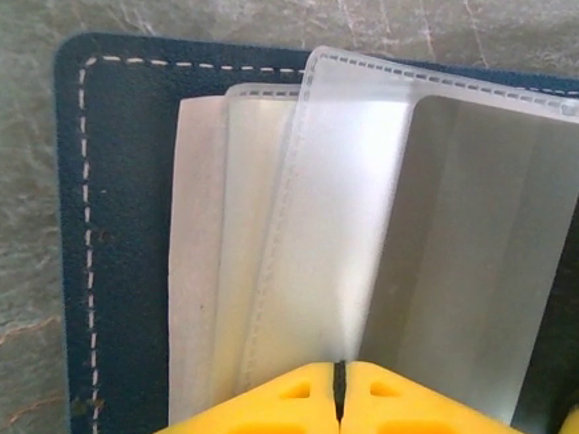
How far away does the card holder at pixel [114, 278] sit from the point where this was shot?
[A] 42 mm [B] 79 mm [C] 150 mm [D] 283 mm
B
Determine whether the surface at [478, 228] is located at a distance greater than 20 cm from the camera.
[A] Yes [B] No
B
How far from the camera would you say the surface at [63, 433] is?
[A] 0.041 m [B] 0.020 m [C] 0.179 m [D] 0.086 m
D
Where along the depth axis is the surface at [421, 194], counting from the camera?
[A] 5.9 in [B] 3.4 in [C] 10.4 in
B
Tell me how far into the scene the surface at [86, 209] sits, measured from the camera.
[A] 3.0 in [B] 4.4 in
A
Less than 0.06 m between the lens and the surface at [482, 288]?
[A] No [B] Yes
A
